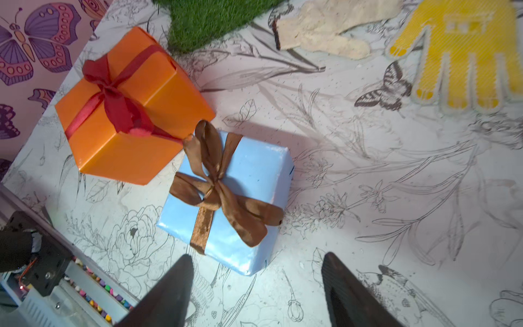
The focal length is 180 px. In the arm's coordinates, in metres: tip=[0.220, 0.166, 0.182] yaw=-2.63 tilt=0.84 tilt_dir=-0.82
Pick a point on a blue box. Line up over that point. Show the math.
Blue box: pixel (260, 170)
Going straight down, the gripper lands at: (289, 244)
Error right in the image: about -0.021 m
Error up in the image: about 0.075 m
Image right, in the arm's axes = (cos(yaw), sin(yaw)) = (cos(-2.63), sin(-2.63)) = (-0.872, -0.490)
Image up, in the arm's axes = (-sin(yaw), cos(yaw)) = (0.490, -0.872)
Move = error right * image right + error up * image up = -0.021 * (-0.872, -0.490) + 0.075 * (0.490, -0.872) = (0.055, -0.055) m
Target = tip + move = (0.220, 0.166) + (0.055, -0.055) = (0.275, 0.111) m
Length of the move = sqrt(0.055^2 + (-0.055)^2) = 0.078 m
Lined up before moving (within 0.02 m)? 0.078 >= 0.02, so no
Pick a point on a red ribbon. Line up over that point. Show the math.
Red ribbon: pixel (128, 116)
Going straight down, the gripper lands at: (289, 244)
Error right in the image: about -0.169 m
Error up in the image: about 0.134 m
Image right, in the arm's axes = (cos(yaw), sin(yaw)) = (cos(-2.63), sin(-2.63)) = (-0.872, -0.490)
Image up, in the arm's axes = (-sin(yaw), cos(yaw)) = (0.490, -0.872)
Move = error right * image right + error up * image up = -0.169 * (-0.872, -0.490) + 0.134 * (0.490, -0.872) = (0.213, -0.034) m
Target = tip + move = (0.220, 0.166) + (0.213, -0.034) = (0.433, 0.132) m
Length of the move = sqrt(0.213^2 + (-0.034)^2) = 0.216 m
Lined up before moving (within 0.02 m)? 0.216 >= 0.02, so no
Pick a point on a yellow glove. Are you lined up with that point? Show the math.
Yellow glove: pixel (471, 61)
Going straight down, the gripper lands at: (289, 244)
Error right in the image: about 0.257 m
Error up in the image: about 0.218 m
Image right, in the arm's axes = (cos(yaw), sin(yaw)) = (cos(-2.63), sin(-2.63)) = (-0.872, -0.490)
Image up, in the arm's axes = (-sin(yaw), cos(yaw)) = (0.490, -0.872)
Move = error right * image right + error up * image up = 0.257 * (-0.872, -0.490) + 0.218 * (0.490, -0.872) = (-0.117, -0.316) m
Target = tip + move = (0.220, 0.166) + (-0.117, -0.316) = (0.103, -0.150) m
Length of the move = sqrt((-0.117)^2 + (-0.316)^2) = 0.337 m
Lined up (within 0.02 m)? 0.337 >= 0.02, so no
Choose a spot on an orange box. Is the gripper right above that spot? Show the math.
Orange box: pixel (111, 154)
Going straight down, the gripper lands at: (289, 244)
Error right in the image: about -0.228 m
Error up in the image: about 0.106 m
Image right, in the arm's axes = (cos(yaw), sin(yaw)) = (cos(-2.63), sin(-2.63)) = (-0.872, -0.490)
Image up, in the arm's axes = (-sin(yaw), cos(yaw)) = (0.490, -0.872)
Move = error right * image right + error up * image up = -0.228 * (-0.872, -0.490) + 0.106 * (0.490, -0.872) = (0.251, 0.019) m
Target = tip + move = (0.220, 0.166) + (0.251, 0.019) = (0.471, 0.185) m
Length of the move = sqrt(0.251^2 + 0.019^2) = 0.252 m
Lined up (within 0.02 m)? 0.252 >= 0.02, so no
